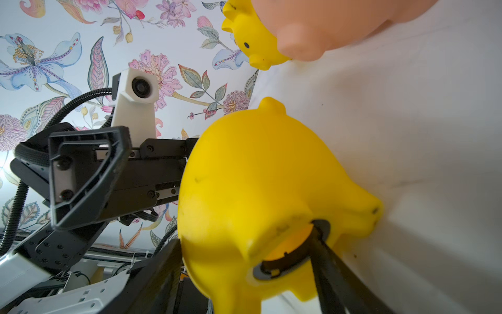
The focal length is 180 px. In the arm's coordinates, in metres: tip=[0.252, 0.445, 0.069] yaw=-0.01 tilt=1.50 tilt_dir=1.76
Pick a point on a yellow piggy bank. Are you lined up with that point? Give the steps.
Yellow piggy bank: pixel (267, 183)
Going straight down, the gripper lands at: (246, 250)
Error right in the image ≈ 0.045 m
Error up in the image ≈ 0.005 m
Image right, in the arm's axes = (cos(yaw), sin(yaw)) = (cos(-0.01), sin(-0.01)) = (1.000, -0.010)
Image up, in the arm's axes = (-sin(yaw), cos(yaw)) = (0.010, 1.000)
Move = error right * image right + error up * image up = 0.045 * (1.000, -0.010) + 0.005 * (0.010, 1.000) = (0.045, 0.005) m
New position = tip + move = (0.252, 0.445) + (0.045, 0.005) = (0.297, 0.450) m
Distance to move = sqrt(0.045^2 + 0.005^2) = 0.045 m
Lined up (within 0.02 m)? 0.045 >= 0.02, so no
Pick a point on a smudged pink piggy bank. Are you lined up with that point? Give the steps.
Smudged pink piggy bank: pixel (312, 26)
Going straight down, the gripper lands at: (246, 250)
Error right in the image ≈ 0.096 m
Error up in the image ≈ 0.072 m
Image right, in the arm's axes = (cos(yaw), sin(yaw)) = (cos(-0.01), sin(-0.01)) = (1.000, -0.010)
Image up, in the arm's axes = (-sin(yaw), cos(yaw)) = (0.010, 1.000)
Move = error right * image right + error up * image up = 0.096 * (1.000, -0.010) + 0.072 * (0.010, 1.000) = (0.097, 0.071) m
New position = tip + move = (0.252, 0.445) + (0.097, 0.071) = (0.349, 0.516) m
Distance to move = sqrt(0.097^2 + 0.071^2) = 0.120 m
Lined up (within 0.02 m)? 0.120 >= 0.02, so no
